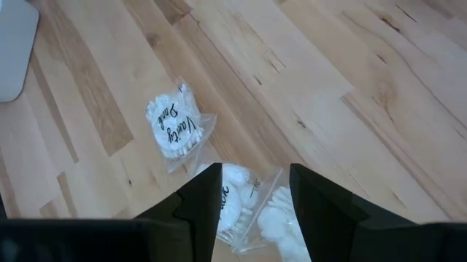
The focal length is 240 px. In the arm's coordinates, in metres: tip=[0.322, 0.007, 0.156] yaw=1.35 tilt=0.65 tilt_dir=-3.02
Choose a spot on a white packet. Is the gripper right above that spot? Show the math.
White packet: pixel (182, 126)
Going straight down, the gripper lands at: (280, 183)
Gap right in the picture: about -0.109 m
Gap up in the picture: about 0.065 m
Picture right, in the arm's axes = (cos(yaw), sin(yaw)) = (cos(1.35), sin(1.35)) = (0.219, 0.976)
Picture up, in the arm's axes = (-sin(yaw), cos(yaw)) = (-0.976, 0.219)
Move = gap right * picture right + gap up * picture up = -0.109 * (0.219, 0.976) + 0.065 * (-0.976, 0.219) = (-0.087, -0.092) m
Target = tip + move = (0.322, 0.007) + (-0.087, -0.092) = (0.235, -0.085) m
Distance to move = sqrt((-0.087)^2 + (-0.092)^2) = 0.127 m
Lined up (within 0.02 m)? 0.127 >= 0.02, so no
